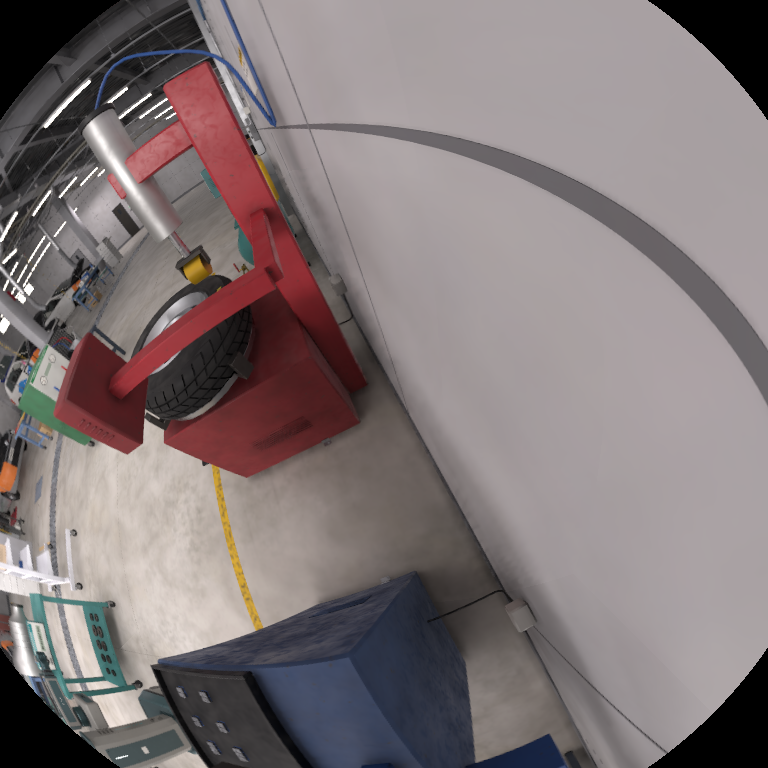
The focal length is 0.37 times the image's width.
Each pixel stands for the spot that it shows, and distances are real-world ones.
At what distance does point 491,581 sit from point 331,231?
1.389 metres

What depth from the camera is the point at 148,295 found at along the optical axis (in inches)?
123.26

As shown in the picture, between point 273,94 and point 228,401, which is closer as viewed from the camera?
point 273,94

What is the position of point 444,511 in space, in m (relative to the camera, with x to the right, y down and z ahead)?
(0.260, 0.549, 1.105)

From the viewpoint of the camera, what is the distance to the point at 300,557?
1112 mm

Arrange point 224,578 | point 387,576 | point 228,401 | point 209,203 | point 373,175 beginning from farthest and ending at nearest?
point 209,203
point 224,578
point 387,576
point 228,401
point 373,175

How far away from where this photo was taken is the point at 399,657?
0.351 m

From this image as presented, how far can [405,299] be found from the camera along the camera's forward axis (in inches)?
13.58

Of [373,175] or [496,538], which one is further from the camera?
[496,538]

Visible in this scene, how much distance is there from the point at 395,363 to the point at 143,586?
2313 mm

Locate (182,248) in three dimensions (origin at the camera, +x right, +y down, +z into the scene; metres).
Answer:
(-0.590, -0.396, 0.606)

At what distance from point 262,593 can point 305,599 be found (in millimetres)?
248

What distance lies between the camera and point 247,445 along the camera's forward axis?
3.648 feet

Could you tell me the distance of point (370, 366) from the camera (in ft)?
5.078

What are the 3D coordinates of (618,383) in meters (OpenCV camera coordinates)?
(0.093, 0.000, 0.084)

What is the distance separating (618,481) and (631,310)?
88mm

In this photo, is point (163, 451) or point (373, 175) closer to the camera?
point (373, 175)

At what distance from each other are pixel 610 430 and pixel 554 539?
6.98 inches

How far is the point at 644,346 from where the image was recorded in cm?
6.5

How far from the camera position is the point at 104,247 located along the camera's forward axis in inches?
215.24

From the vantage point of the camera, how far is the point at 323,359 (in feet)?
3.748

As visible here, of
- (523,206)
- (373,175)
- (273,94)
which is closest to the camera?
(523,206)

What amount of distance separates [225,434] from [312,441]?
446 millimetres
